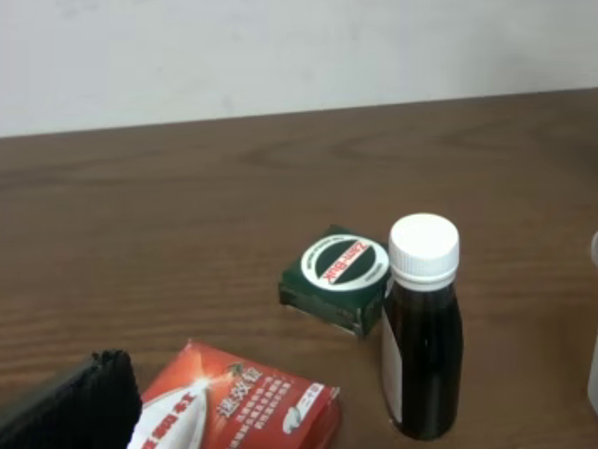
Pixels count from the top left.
- What's the actual width across the bottle?
A: 3.6 centimetres
B: 1.4 centimetres
C: 5.8 centimetres
D: 2.2 centimetres
- A
- What's farther from the viewpoint: the small green box or the white cap?
A: the small green box
B: the white cap
- A
- I'm wondering whether the white cap is less wide than 5 centimetres.
A: No
B: Yes
- B
